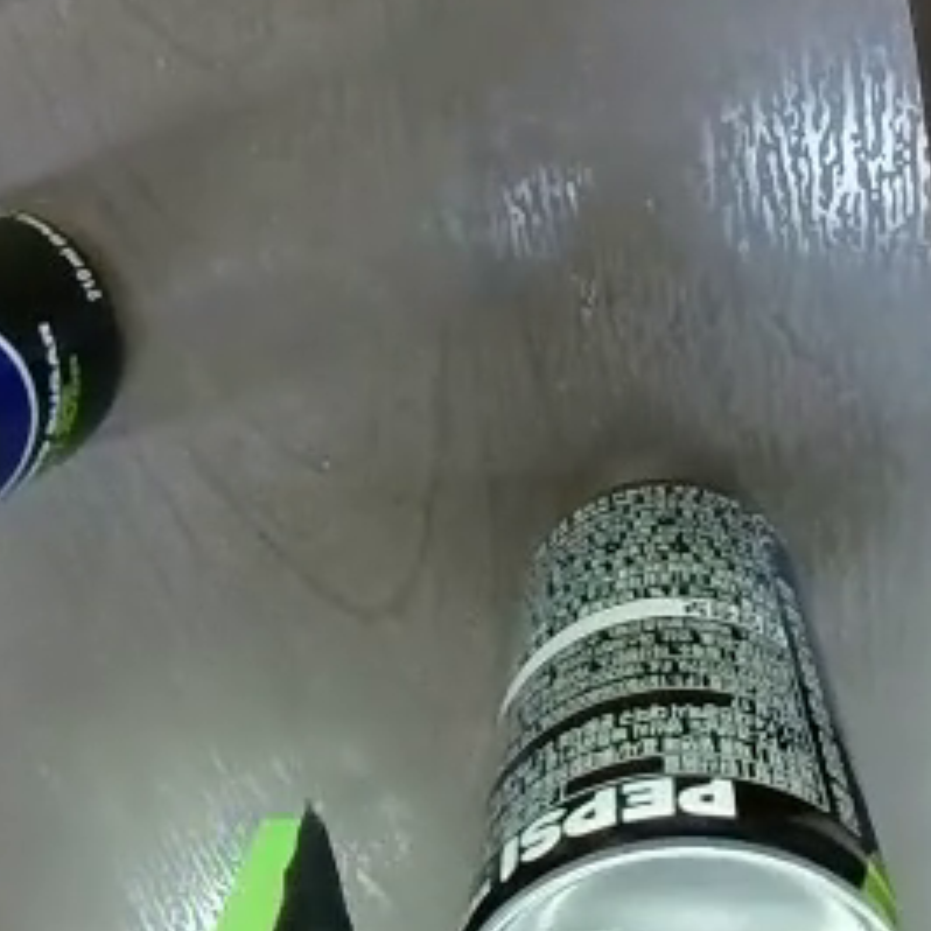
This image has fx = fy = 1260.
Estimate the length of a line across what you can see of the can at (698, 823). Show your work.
Real size ≈ 4.5 cm
Edge pixels: (476, 885), (854, 780)
Size in pixels = √((854 - 476)² + (885 - 780)²) = 392 px
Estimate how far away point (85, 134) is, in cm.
21.5
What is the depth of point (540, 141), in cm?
21.4
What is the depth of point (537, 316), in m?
0.225
